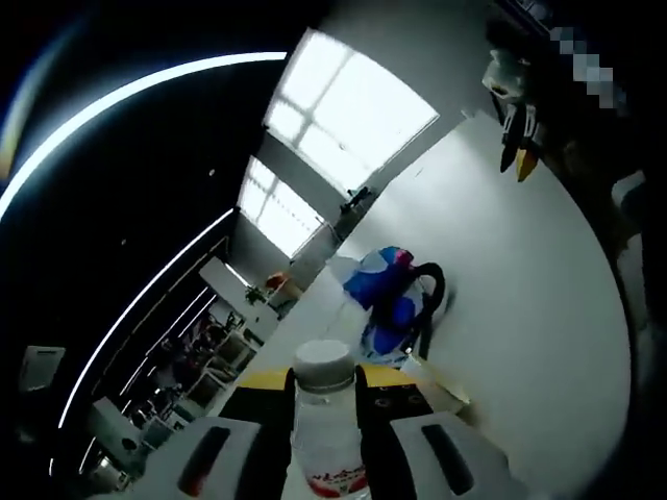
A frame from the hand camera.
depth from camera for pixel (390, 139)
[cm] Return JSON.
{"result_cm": 209.8}
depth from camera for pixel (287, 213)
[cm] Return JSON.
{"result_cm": 413.0}
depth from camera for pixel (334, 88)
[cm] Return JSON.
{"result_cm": 191.2}
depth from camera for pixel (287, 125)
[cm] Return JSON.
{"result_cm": 268.4}
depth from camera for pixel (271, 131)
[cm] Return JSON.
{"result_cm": 288.4}
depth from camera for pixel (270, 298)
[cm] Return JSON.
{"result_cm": 339.8}
